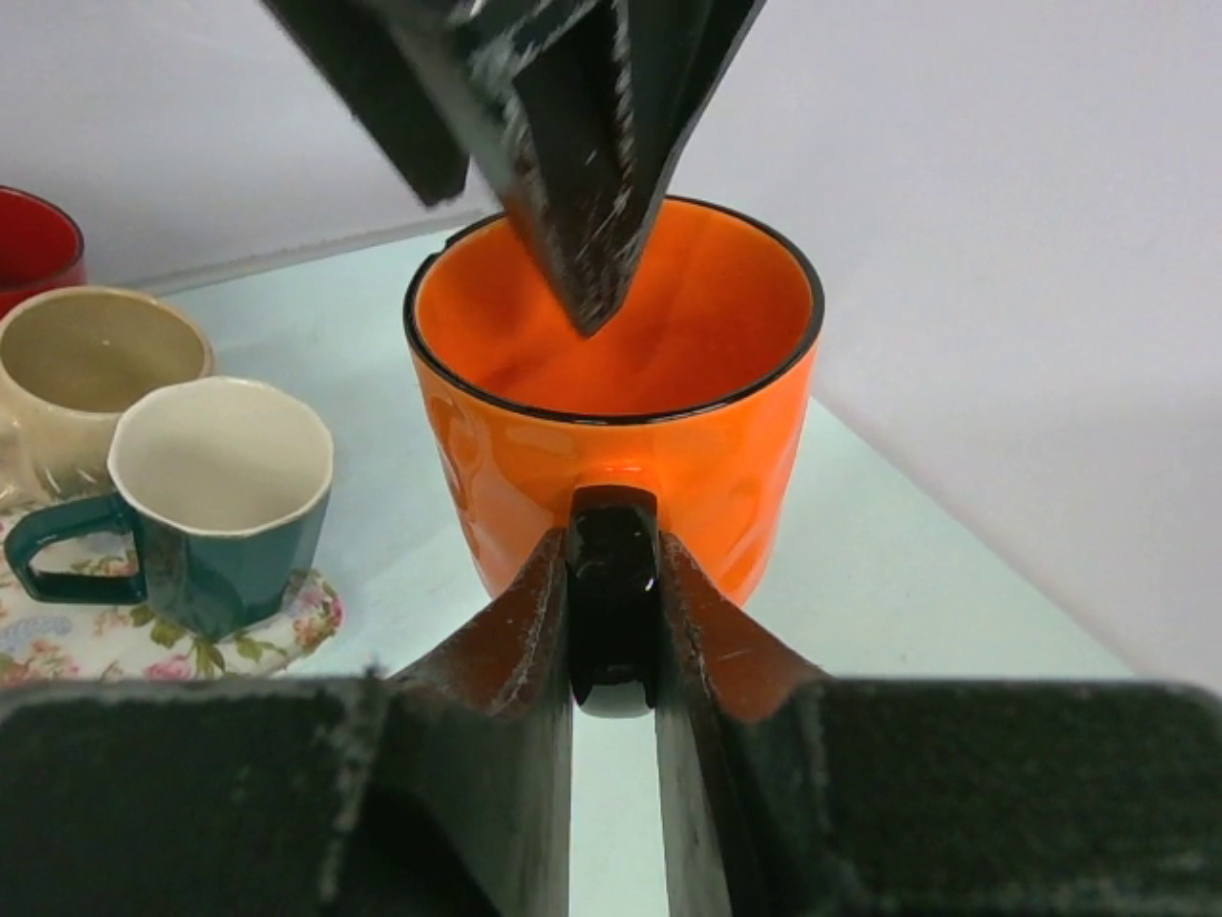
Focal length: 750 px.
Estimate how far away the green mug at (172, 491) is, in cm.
32.3
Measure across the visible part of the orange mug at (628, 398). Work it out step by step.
Physical size ≈ 7.5 cm
Edges: (423, 392), (807, 404)
Apparent size = sqrt((807 - 423)^2 + (404 - 392)^2) = 384 px
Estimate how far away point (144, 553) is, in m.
0.293
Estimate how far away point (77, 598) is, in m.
0.303
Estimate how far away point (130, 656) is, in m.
0.341
